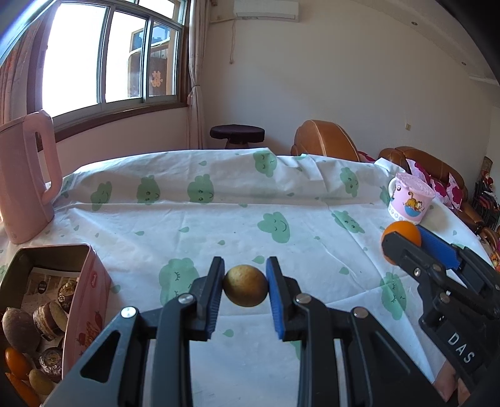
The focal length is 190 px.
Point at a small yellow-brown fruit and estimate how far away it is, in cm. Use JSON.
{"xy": [245, 285], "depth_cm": 10.1}
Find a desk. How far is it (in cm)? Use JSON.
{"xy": [194, 225], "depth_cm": 25.5}
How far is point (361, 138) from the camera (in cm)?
205.8
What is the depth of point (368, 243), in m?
0.240
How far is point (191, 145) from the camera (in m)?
2.178
